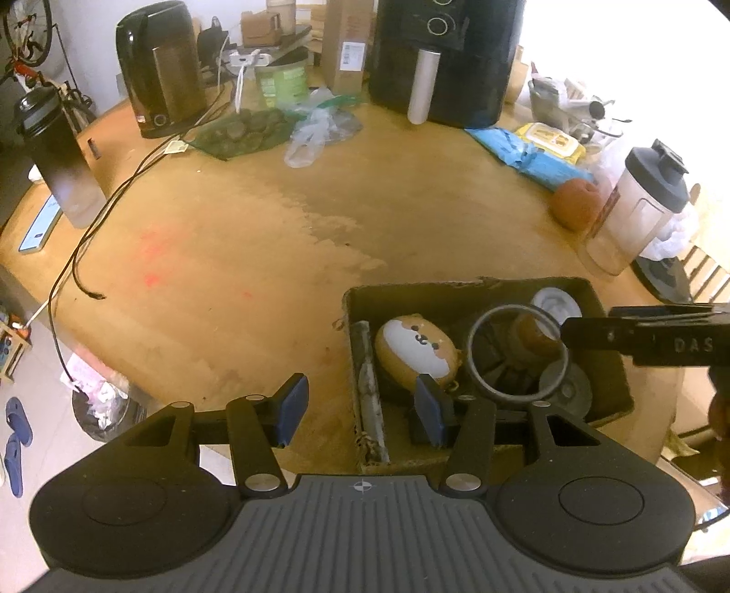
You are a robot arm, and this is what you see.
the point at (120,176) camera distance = 44 centimetres.
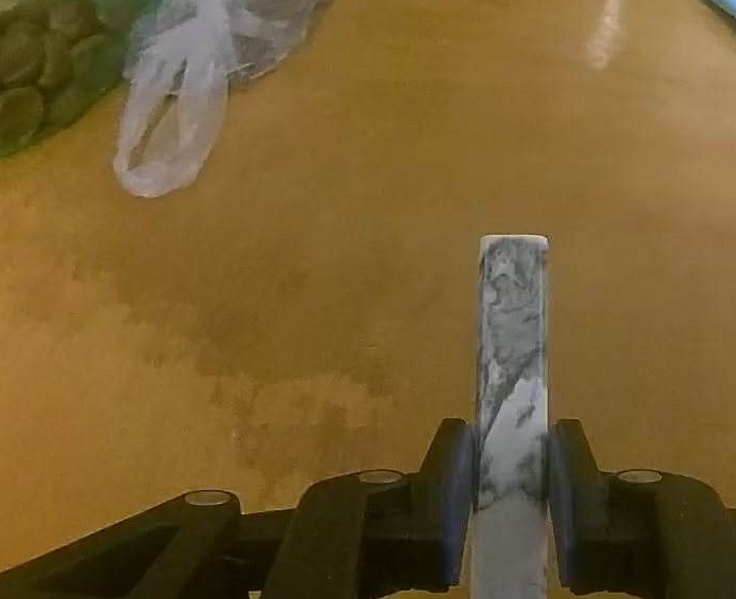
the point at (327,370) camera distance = 30 centimetres.
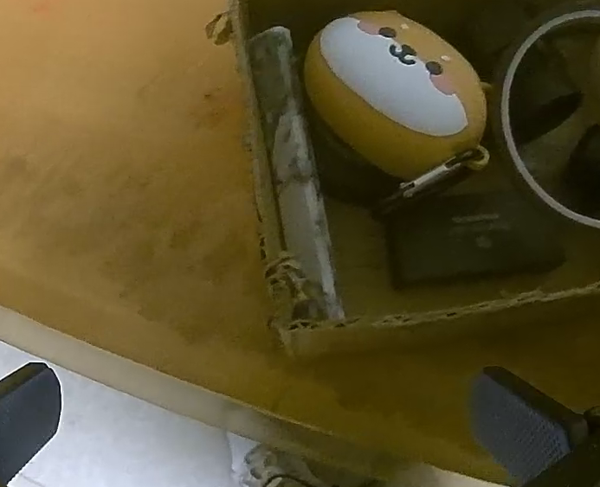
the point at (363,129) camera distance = 21 centimetres.
